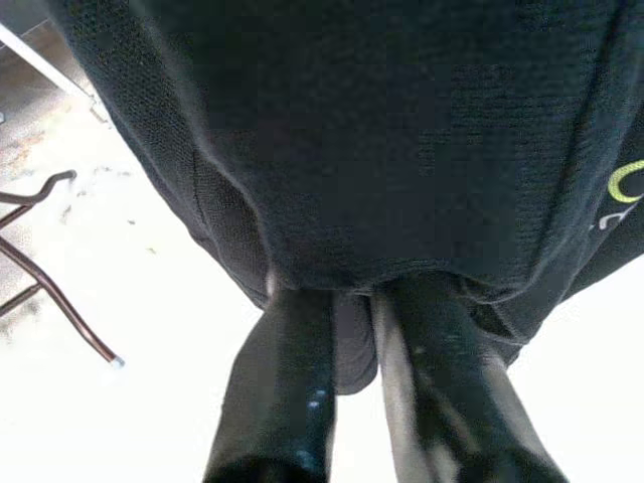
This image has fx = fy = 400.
camera range to the spot at (31,357) = 84.9 centimetres
camera range to the spot at (17,210) = 82.6 centimetres
the spot at (245,117) z distance from camera = 6.1 centimetres
camera depth of the spot at (373,250) = 7.1 centimetres
